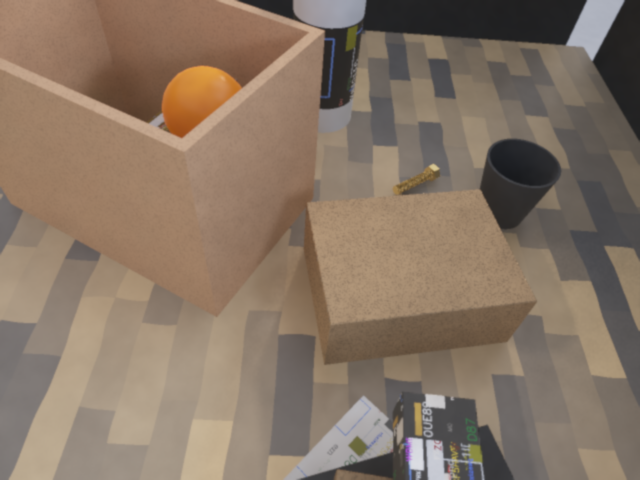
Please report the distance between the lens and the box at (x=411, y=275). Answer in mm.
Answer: I'd estimate 457 mm.
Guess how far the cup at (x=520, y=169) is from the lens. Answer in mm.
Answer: That's 608 mm.
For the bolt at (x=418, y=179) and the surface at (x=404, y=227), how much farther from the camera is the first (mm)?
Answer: by 142 mm
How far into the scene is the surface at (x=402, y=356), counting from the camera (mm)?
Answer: Maybe 491 mm.
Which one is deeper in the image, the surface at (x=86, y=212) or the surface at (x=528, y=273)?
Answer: The surface at (x=528, y=273) is the more distant one.
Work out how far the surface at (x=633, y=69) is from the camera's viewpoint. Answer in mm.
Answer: 817 mm or so.
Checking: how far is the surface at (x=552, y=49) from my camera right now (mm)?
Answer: Close to 896 mm.
